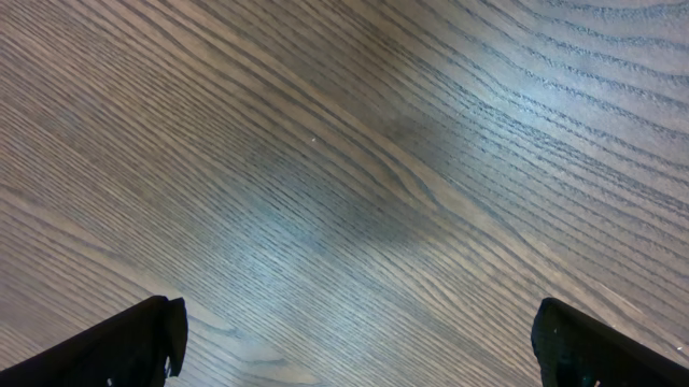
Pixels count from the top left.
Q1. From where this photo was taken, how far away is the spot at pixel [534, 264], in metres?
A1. 0.192

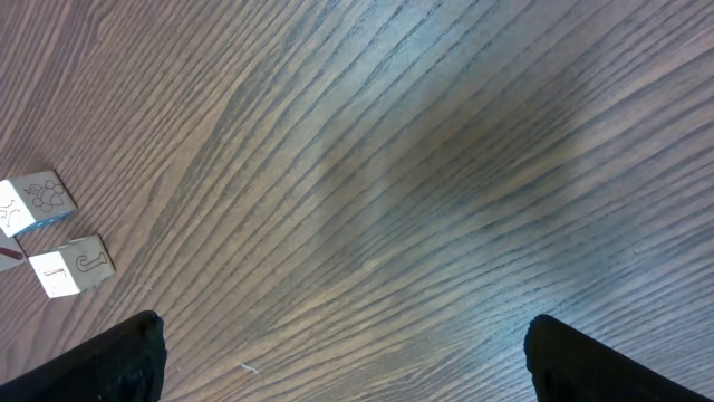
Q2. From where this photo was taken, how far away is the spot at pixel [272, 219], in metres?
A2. 0.213

